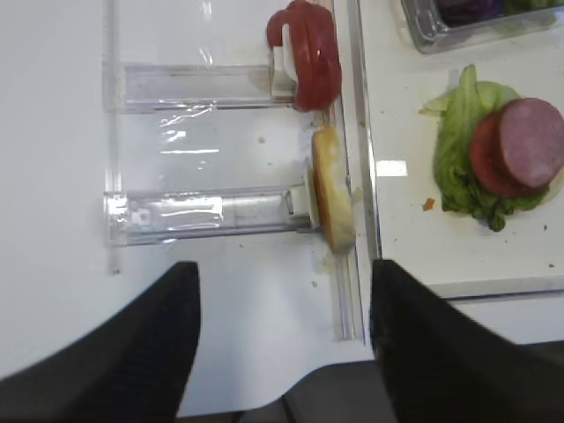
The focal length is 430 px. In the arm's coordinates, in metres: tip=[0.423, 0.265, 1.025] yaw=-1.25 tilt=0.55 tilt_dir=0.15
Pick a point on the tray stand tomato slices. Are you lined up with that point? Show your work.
Tray stand tomato slices: pixel (307, 53)
Going straight down, the gripper lands at: (253, 274)
Error right in the picture ~ 0.035 m
Error up in the picture ~ 0.152 m
Picture right, in the arm's axes = (cos(yaw), sin(yaw)) = (cos(-1.25), sin(-1.25)) = (0.315, -0.949)
Picture up, in the arm's axes = (-sin(yaw), cos(yaw)) = (0.949, 0.315)
Move = error right * picture right + error up * picture up = 0.035 * (0.315, -0.949) + 0.152 * (0.949, 0.315) = (0.155, 0.015) m
Goal = tip + move = (0.423, 0.265) + (0.155, 0.015) = (0.578, 0.280) m
Distance to move = sqrt(0.155**2 + 0.015**2) = 0.156 m
Lined up (within 0.02 m)? 0.156 >= 0.02, so no
